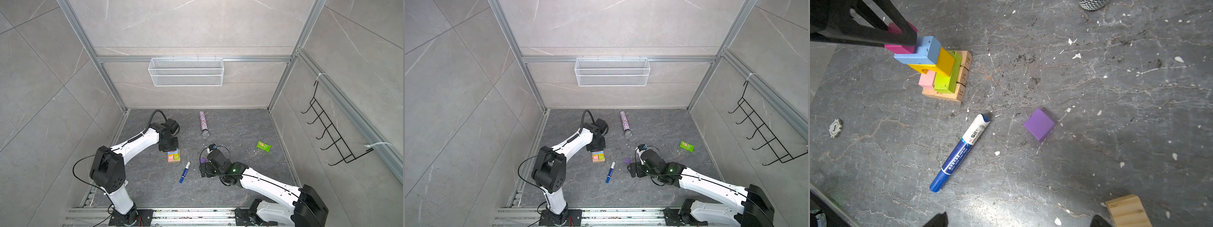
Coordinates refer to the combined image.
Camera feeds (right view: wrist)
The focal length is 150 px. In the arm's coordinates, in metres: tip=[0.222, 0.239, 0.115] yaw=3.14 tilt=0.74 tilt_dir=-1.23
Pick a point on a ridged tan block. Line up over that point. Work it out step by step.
Ridged tan block: pixel (1128, 213)
Going straight down, the gripper lands at: (1041, 195)
Gap right in the image ~ 0.089 m
Gap up in the image ~ -0.012 m
Image right, in the arm's axes = (cos(yaw), sin(yaw)) = (cos(3.14), sin(3.14)) = (-1.000, 0.002)
Image up, in the arm's axes = (-sin(yaw), cos(yaw)) = (-0.002, -1.000)
Move = gap right * image right + gap up * image up = 0.089 * (-1.000, 0.002) + (-0.012) * (-0.002, -1.000) = (-0.089, 0.012) m
New position = tip + move = (0.222, 0.239) + (-0.089, 0.012) = (0.133, 0.251) m
Distance to move = sqrt((-0.089)**2 + 0.012**2) = 0.090 m
Lined up to begin with (within 0.02 m)? 0.090 >= 0.02, so no
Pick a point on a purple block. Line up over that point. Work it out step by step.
Purple block: pixel (1039, 123)
Going straight down, the gripper lands at: (1041, 195)
Gap right in the image ~ 0.003 m
Gap up in the image ~ 0.083 m
Image right, in the arm's axes = (cos(yaw), sin(yaw)) = (cos(3.14), sin(3.14)) = (-1.000, 0.002)
Image up, in the arm's axes = (-sin(yaw), cos(yaw)) = (-0.002, -1.000)
Move = gap right * image right + gap up * image up = 0.003 * (-1.000, 0.002) + 0.083 * (-0.002, -1.000) = (-0.003, -0.083) m
New position = tip + move = (0.222, 0.239) + (-0.003, -0.083) = (0.219, 0.156) m
Distance to move = sqrt((-0.003)**2 + (-0.083)**2) = 0.083 m
Lined up to begin with (within 0.02 m)? 0.083 >= 0.02, so no
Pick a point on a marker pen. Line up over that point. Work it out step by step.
Marker pen: pixel (960, 150)
Going straight down, the gripper lands at: (1041, 195)
Gap right in the image ~ -0.110 m
Gap up in the image ~ 0.056 m
Image right, in the arm's axes = (cos(yaw), sin(yaw)) = (cos(3.14), sin(3.14)) = (-1.000, 0.002)
Image up, in the arm's axes = (-sin(yaw), cos(yaw)) = (-0.002, -1.000)
Move = gap right * image right + gap up * image up = -0.110 * (-1.000, 0.002) + 0.056 * (-0.002, -1.000) = (0.110, -0.056) m
New position = tip + move = (0.222, 0.239) + (0.110, -0.056) = (0.332, 0.183) m
Distance to move = sqrt(0.110**2 + (-0.056)**2) = 0.123 m
Lined up to begin with (within 0.02 m)? 0.123 >= 0.02, so no
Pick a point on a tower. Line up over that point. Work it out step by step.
Tower: pixel (942, 68)
Going straight down, the gripper lands at: (1041, 195)
Gap right in the image ~ -0.126 m
Gap up in the image ~ 0.161 m
Image right, in the arm's axes = (cos(yaw), sin(yaw)) = (cos(3.14), sin(3.14)) = (-1.000, 0.002)
Image up, in the arm's axes = (-sin(yaw), cos(yaw)) = (-0.002, -1.000)
Move = gap right * image right + gap up * image up = -0.126 * (-1.000, 0.002) + 0.161 * (-0.002, -1.000) = (0.126, -0.161) m
New position = tip + move = (0.222, 0.239) + (0.126, -0.161) = (0.348, 0.078) m
Distance to move = sqrt(0.126**2 + (-0.161)**2) = 0.204 m
Lined up to begin with (within 0.02 m)? 0.204 >= 0.02, so no
